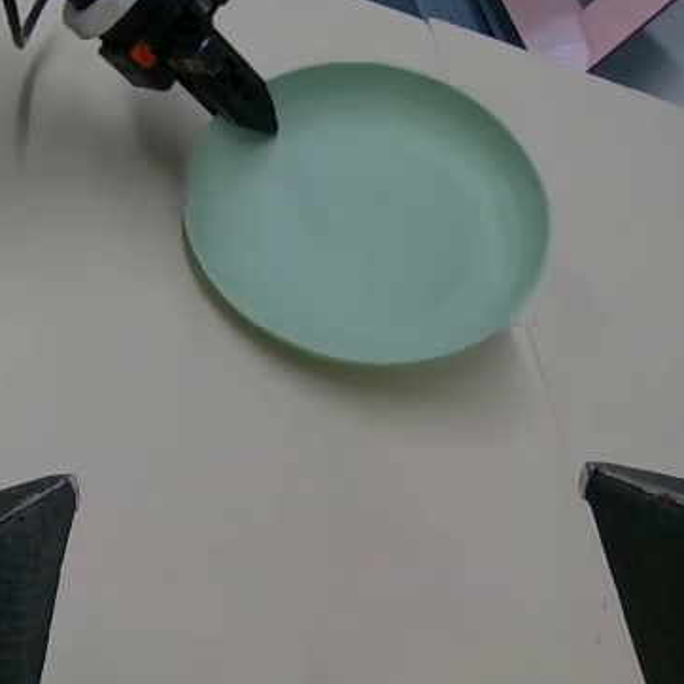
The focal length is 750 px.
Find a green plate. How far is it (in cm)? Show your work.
Location: (375, 233)
Edges: (186, 214), (547, 214)
Apparent size = 547 - 186 = 361 px
Real size ≈ 19.6 cm
Distance = focal length · real size / apparent size = 750 · 19.6 / 361 = 40.7 cm
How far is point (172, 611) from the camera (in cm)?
27.9
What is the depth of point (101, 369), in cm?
32.8
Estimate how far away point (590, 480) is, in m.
0.100
